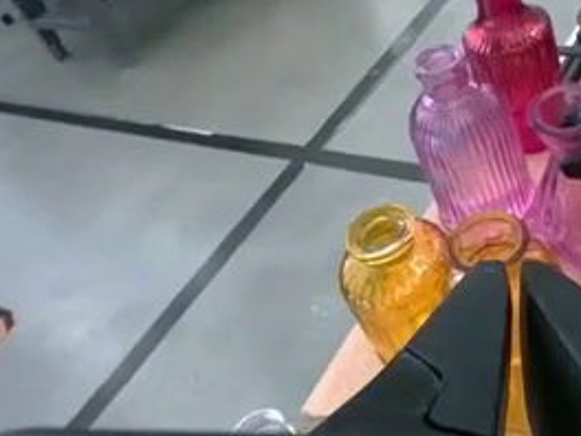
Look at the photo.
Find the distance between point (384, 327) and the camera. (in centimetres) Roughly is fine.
Depth: 35 centimetres.
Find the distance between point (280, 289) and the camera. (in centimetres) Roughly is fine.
Depth: 198 centimetres.
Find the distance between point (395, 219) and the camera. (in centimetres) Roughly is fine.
Depth: 34 centimetres.
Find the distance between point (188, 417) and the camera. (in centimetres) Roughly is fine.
Depth: 180 centimetres.
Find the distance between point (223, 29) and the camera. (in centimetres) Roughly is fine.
Depth: 336 centimetres.
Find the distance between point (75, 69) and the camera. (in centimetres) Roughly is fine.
Depth: 366 centimetres.
